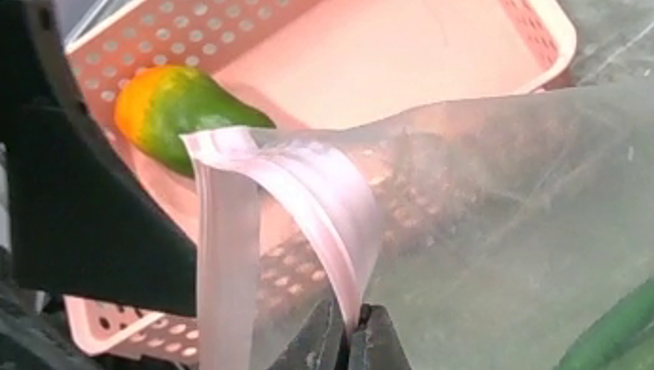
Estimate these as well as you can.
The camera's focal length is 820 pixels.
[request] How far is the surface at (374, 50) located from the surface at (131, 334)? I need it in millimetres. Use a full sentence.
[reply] Going straight from the surface at (374, 50) to the surface at (131, 334) covers 229 millimetres.
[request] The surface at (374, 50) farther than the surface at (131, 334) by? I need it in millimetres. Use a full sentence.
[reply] From the camera, the surface at (374, 50) is more distant than the surface at (131, 334) by 95 millimetres.
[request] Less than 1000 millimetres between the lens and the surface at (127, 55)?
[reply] Yep.
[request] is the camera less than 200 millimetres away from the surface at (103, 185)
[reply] Nope.
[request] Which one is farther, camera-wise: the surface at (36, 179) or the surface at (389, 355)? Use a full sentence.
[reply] Of the surface at (36, 179) and the surface at (389, 355), the one farther from the camera is the surface at (36, 179).
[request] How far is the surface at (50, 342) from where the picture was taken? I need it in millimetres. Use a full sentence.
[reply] The distance between the camera and the surface at (50, 342) comes out to 197 millimetres.
